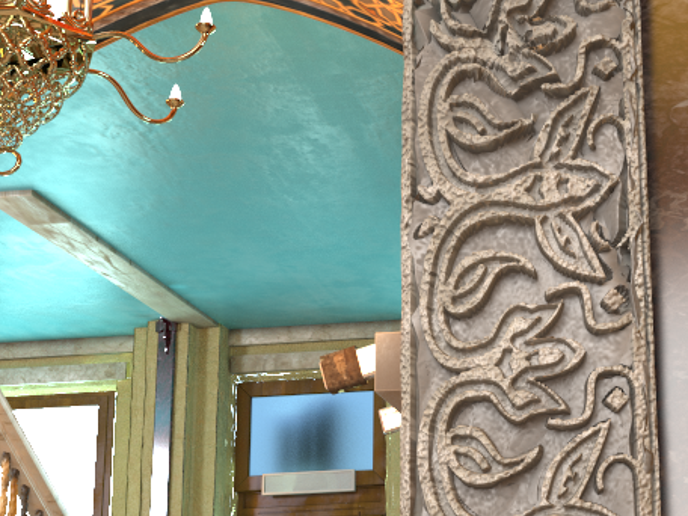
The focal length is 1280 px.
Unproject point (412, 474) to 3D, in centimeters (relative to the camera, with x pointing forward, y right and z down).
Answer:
(119, 7, 20)

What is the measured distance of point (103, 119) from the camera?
26.9 ft

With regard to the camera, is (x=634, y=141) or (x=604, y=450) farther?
(x=634, y=141)

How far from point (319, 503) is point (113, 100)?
5.98m

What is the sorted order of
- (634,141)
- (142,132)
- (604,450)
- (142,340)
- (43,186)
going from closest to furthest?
1. (604,450)
2. (634,141)
3. (142,132)
4. (43,186)
5. (142,340)

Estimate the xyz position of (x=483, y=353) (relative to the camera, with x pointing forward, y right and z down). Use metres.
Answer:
(1.20, 0.13, 0.09)

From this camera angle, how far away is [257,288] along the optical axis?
462 inches

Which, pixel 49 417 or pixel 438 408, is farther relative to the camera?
pixel 49 417

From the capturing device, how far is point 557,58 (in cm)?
128

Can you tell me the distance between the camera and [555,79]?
1264mm

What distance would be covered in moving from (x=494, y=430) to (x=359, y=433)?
11.7m

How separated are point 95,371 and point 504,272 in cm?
1248

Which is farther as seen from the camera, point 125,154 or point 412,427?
point 125,154

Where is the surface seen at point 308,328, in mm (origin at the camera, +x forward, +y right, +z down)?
(12985, -322, 704)

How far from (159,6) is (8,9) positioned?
8.16ft

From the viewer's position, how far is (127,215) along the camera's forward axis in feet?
32.4

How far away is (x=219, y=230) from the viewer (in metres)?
10.2

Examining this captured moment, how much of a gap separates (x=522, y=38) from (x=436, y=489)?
46cm

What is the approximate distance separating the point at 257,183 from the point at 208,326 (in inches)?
156

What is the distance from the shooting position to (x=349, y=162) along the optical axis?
345 inches

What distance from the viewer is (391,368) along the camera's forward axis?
553 cm

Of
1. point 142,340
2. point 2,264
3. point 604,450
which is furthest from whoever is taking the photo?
point 142,340

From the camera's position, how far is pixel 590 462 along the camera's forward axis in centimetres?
114
